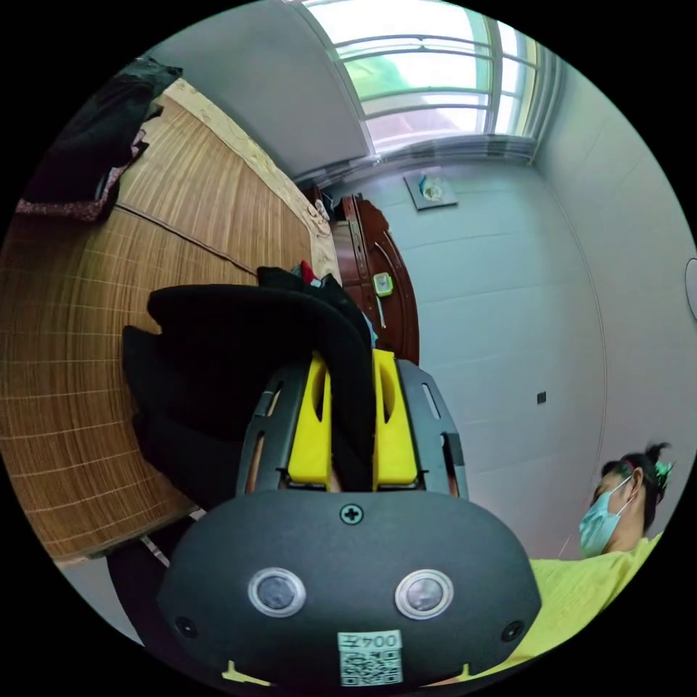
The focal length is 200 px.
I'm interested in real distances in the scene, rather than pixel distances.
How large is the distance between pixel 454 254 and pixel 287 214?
1459 mm

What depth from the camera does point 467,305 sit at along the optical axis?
5.221 ft

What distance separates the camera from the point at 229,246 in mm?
593

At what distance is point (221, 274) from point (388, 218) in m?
1.863

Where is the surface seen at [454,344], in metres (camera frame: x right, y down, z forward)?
(0.885, -0.093, 1.633)

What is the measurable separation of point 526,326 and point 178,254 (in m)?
2.265

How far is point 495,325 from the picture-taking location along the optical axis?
151.2 centimetres

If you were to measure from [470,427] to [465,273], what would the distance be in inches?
54.01

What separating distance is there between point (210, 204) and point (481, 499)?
9.249ft

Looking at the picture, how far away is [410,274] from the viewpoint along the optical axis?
174.7 cm

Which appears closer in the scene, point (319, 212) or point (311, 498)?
point (311, 498)

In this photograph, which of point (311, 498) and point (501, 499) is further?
point (501, 499)

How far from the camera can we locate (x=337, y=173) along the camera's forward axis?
1.680 meters

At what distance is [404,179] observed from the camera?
173.8cm

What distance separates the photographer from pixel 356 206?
67.66 inches

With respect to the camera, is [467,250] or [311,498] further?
[467,250]

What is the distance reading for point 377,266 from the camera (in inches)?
68.66

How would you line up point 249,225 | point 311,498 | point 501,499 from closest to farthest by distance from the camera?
point 311,498 → point 249,225 → point 501,499

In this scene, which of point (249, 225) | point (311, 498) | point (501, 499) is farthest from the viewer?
point (501, 499)

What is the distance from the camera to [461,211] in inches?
61.93

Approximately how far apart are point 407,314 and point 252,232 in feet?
4.328

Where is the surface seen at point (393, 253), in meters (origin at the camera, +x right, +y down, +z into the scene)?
(0.389, -0.928, 1.720)

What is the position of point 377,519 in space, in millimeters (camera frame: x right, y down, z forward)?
(7, 45, 45)
